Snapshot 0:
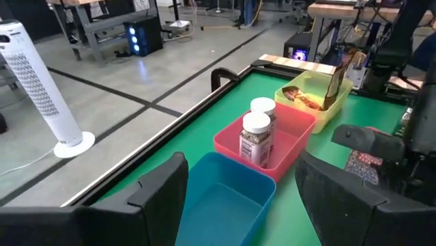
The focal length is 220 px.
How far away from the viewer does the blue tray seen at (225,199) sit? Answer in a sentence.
Along the camera's viewing axis, the blue tray seen at (225,199) is 1.3ft out.

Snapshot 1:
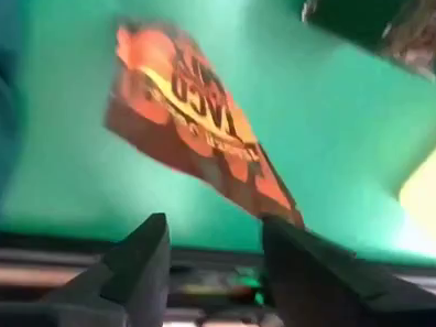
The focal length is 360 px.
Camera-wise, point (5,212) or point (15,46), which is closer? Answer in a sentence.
Of the two, point (5,212) and point (15,46), the one nearest the camera is point (15,46).

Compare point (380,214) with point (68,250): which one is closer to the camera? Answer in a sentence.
Between point (380,214) and point (68,250), the one closer to the camera is point (68,250).

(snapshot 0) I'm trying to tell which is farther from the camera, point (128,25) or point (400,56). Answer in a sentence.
Depth comparison of point (128,25) and point (400,56): the farther is point (128,25).

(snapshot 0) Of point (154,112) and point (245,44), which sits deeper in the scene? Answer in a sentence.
Given point (154,112) and point (245,44), the farther one from the lens is point (245,44).

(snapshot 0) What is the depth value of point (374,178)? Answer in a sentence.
Point (374,178) appears at a camera distance of 1.3ft.

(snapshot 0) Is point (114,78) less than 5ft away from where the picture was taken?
Nope.

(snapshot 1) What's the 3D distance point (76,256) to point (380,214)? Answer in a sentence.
The estimated distance from point (380,214) to point (76,256) is 0.8ft.

